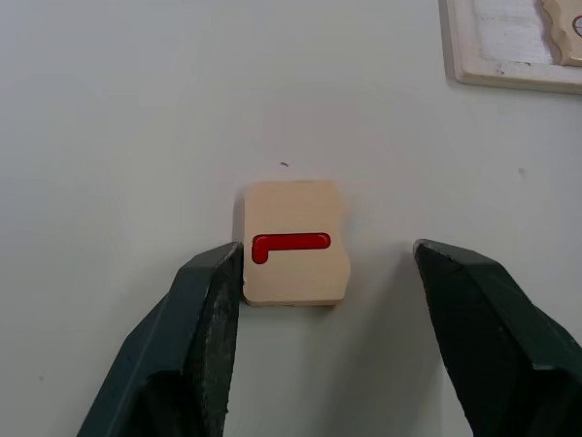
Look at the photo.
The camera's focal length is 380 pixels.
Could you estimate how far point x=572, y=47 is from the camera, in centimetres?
13.7 centimetres
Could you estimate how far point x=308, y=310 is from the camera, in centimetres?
10.2 centimetres
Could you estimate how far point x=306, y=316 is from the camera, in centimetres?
10.1 centimetres
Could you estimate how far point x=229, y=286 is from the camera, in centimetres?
8.0 centimetres
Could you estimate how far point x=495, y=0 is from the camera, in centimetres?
15.3 centimetres
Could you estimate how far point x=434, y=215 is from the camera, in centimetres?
11.3 centimetres
